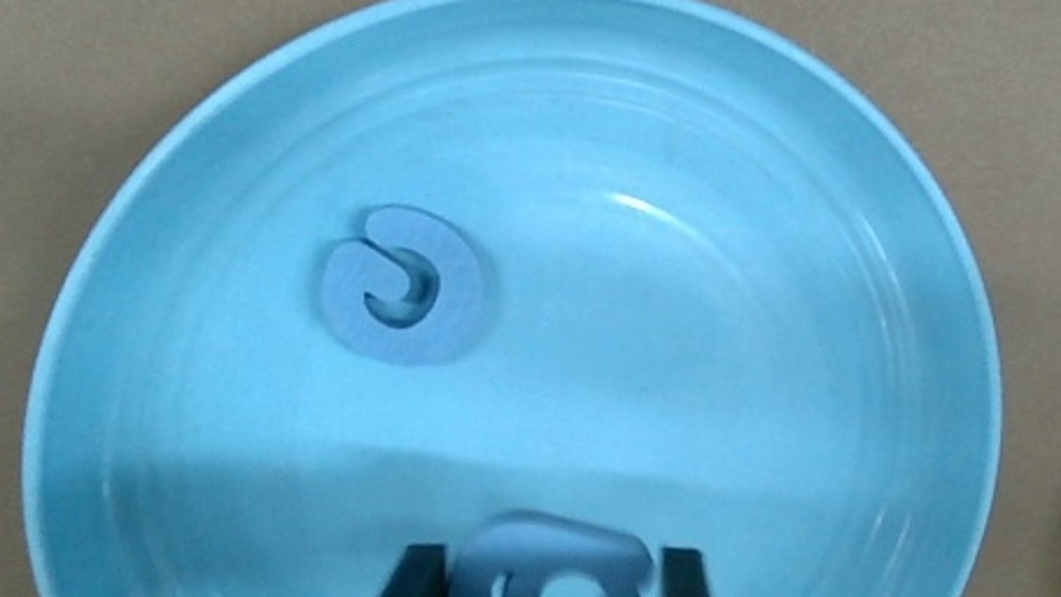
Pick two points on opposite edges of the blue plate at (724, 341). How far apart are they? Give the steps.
Real span ≈ 18.3 cm
Opposite edges: (48, 332), (995, 339)
Span in the image = √((995 − 48)² + (339 − 332)²) = 947 px
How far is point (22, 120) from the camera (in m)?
0.173
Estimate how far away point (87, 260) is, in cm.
15.4
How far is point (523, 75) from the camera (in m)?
0.177
